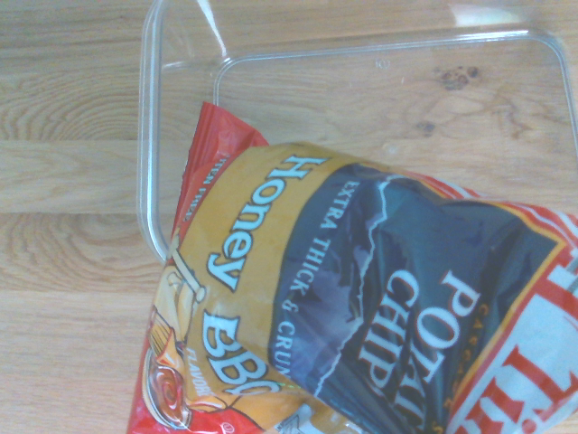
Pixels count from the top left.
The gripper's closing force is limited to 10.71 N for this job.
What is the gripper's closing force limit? The closing force limit is 10.71 N.
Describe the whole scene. A colourful bag of potato chips, with red, gold, dark blue and white areas, lies at an angle across the lower part of the view. Behind and partly beneath it is a clear, see-through container with rounded corners. Both are on a wood-grain surface.
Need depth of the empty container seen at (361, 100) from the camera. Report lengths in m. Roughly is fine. 0.36
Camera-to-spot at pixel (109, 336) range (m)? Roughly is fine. 0.34
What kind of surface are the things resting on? They are on a light brown surface with a wood grain.
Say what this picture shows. A bag of honey BBQ potato chips lies partly over a clear plastic container.
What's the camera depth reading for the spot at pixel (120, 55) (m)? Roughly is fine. 0.38
